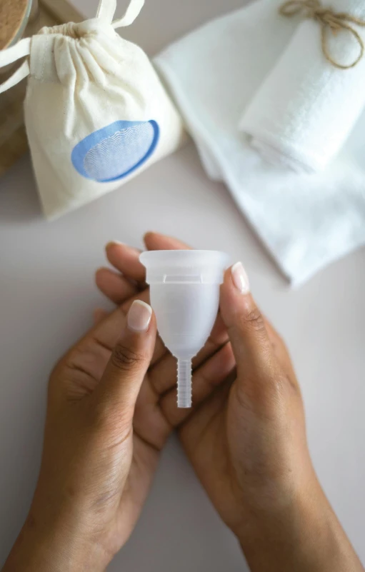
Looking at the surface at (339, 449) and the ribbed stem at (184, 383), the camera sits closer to the ribbed stem at (184, 383).
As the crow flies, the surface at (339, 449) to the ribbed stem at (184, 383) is 11 centimetres.
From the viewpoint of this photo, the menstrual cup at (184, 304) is 22 centimetres away.
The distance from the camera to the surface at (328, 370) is 30 centimetres.
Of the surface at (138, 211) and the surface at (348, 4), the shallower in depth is the surface at (348, 4).
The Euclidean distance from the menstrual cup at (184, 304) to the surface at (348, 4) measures 16 centimetres.
